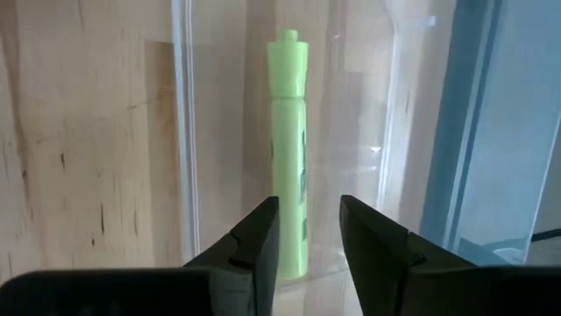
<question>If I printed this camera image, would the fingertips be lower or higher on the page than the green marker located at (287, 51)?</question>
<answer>lower</answer>
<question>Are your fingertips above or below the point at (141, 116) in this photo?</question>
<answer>below</answer>
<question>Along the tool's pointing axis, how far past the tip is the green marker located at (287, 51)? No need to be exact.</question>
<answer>about 4cm</answer>
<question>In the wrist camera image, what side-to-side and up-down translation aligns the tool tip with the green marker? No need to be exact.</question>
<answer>1cm to the left / 6cm up</answer>
